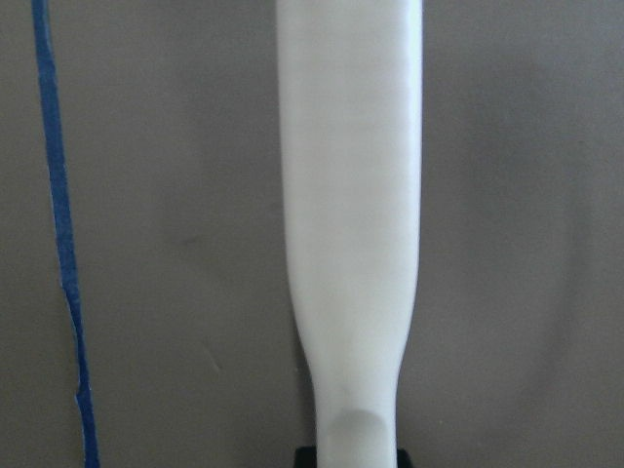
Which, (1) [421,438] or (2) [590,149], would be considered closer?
(2) [590,149]

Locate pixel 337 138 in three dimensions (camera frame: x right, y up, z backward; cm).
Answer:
(0.7, 2.9, -13.7)

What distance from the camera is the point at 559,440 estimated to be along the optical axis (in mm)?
251

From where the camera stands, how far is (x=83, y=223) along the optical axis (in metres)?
0.25

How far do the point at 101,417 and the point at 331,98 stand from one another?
0.761 ft

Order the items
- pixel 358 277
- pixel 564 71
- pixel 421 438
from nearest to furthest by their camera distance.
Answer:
pixel 358 277 → pixel 564 71 → pixel 421 438

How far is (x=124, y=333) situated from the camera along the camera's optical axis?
25.4cm

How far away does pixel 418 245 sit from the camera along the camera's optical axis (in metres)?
0.24

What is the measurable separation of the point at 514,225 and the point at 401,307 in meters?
0.13

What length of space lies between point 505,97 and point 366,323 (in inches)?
6.16

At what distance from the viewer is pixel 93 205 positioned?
0.24m

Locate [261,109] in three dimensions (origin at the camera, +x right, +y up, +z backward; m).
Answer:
(-0.027, 0.064, -0.234)

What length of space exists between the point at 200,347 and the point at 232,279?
0.144 ft

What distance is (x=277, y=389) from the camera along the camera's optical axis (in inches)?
10.01

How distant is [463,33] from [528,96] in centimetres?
4.6

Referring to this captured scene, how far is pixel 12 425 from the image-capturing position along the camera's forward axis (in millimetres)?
265

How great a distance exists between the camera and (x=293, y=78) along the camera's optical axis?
143 millimetres

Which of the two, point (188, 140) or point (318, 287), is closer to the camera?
point (318, 287)

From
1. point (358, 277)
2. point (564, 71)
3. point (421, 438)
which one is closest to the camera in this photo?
point (358, 277)

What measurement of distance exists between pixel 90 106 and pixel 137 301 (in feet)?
0.35

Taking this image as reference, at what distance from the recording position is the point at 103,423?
0.26m

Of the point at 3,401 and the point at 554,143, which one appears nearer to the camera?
the point at 554,143

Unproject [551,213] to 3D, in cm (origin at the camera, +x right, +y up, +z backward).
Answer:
(12.4, 1.0, -23.5)
